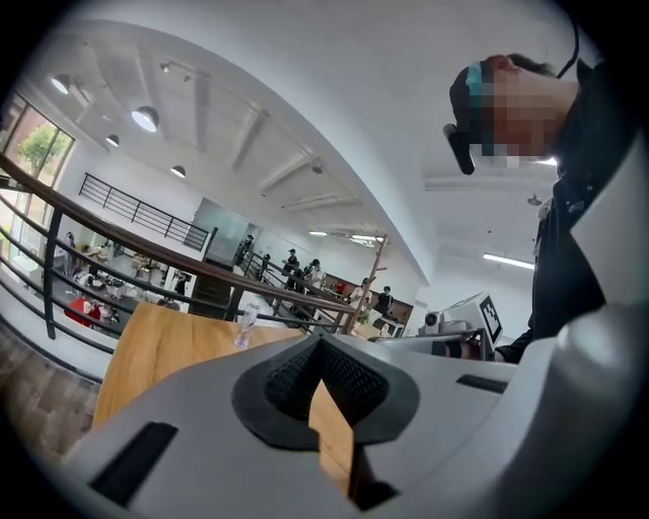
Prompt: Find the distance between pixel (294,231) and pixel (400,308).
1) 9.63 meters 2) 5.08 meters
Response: 2) 5.08 meters

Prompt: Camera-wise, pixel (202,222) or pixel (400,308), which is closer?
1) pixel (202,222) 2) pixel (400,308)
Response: 2) pixel (400,308)

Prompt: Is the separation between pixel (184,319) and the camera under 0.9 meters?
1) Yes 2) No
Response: 1) Yes

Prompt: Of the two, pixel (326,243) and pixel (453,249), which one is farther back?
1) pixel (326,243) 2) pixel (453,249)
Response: 1) pixel (326,243)

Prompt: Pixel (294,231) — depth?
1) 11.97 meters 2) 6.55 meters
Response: 2) 6.55 meters

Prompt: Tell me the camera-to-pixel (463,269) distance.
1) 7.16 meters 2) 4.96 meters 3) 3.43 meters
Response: 3) 3.43 meters

